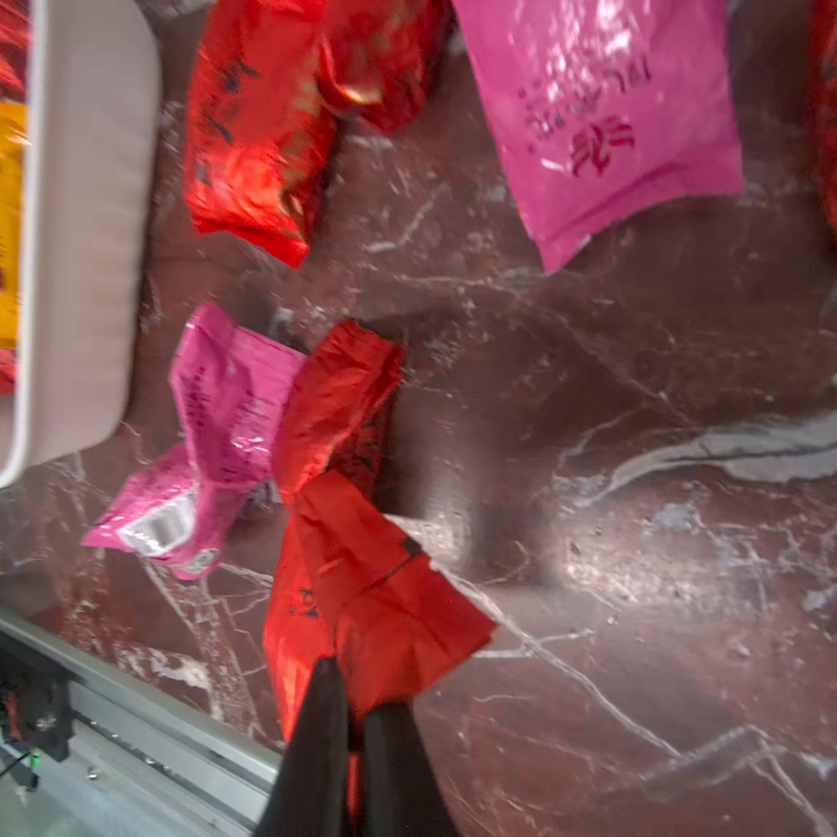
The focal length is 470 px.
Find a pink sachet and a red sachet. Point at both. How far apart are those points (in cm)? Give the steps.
Pink sachet: pixel (600, 77), depth ≈ 11.6 cm
Red sachet: pixel (261, 123), depth ≈ 17.4 cm
Difference across the image ≈ 9.7 cm
Depth difference = 17.4 - 11.6 = 5.8 cm
Distance = sqrt(difference across the image^2 + depth difference^2) = sqrt(9.7^2 + 5.8^2) = 11.3 cm
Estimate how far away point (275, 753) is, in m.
0.258
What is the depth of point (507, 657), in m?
0.184
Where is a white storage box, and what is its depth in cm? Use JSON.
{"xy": [93, 71], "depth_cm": 19.3}
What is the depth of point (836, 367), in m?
0.127
